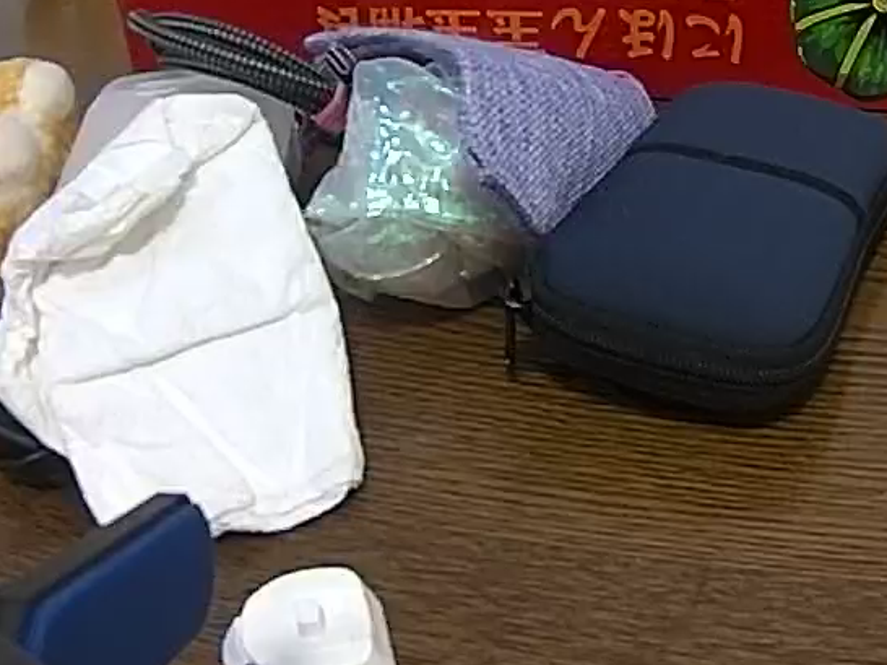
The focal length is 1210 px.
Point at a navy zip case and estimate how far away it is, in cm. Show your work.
Position in the image: (702, 277)
Endpoints: (590, 193), (849, 306)
Apparent size = sqrt((849 - 590)**2 + (306 - 193)**2) = 283 px
Actual size ~ 6.7 cm
Distance from the camera = focal length * actual size / apparent size = 1210 * 6.7 / 283 = 28.6 cm
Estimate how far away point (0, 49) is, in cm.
51.3
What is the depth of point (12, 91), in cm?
32.0
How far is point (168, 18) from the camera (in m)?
0.327
